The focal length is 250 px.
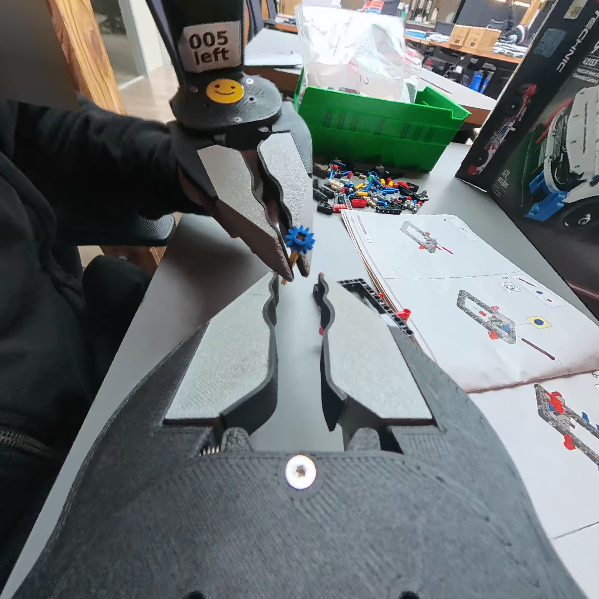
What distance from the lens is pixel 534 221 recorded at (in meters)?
0.375

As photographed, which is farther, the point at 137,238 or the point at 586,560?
the point at 137,238

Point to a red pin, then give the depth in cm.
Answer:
(403, 313), 22.2 cm

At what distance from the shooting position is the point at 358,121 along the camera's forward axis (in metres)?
0.428

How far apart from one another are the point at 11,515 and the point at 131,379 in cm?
8.7

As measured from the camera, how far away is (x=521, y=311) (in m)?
0.259

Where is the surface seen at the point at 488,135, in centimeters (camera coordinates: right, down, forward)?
(33.4, -29.0, 44.4)

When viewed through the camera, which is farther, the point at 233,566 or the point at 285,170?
the point at 285,170

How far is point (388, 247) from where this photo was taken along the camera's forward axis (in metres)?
0.317

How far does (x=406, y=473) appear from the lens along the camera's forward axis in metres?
0.050

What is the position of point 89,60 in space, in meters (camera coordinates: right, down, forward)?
(-0.513, -0.586, 0.615)

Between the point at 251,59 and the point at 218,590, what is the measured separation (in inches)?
29.75

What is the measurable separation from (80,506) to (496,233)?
491mm

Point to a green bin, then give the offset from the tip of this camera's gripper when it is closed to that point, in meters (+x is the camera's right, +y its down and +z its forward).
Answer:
(379,129), offset (0.140, -0.282, 0.286)

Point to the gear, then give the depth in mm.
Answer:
(299, 240), 119 mm

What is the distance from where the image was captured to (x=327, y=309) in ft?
0.346

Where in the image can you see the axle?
(293, 259)

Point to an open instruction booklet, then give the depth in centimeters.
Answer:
(470, 275), 29.8 centimeters

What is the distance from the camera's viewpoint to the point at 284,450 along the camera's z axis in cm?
16.1

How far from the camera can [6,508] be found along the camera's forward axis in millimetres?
138

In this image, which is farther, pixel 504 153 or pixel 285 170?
pixel 504 153

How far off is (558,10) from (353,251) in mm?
439

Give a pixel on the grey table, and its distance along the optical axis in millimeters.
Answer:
(194, 291), 235 millimeters
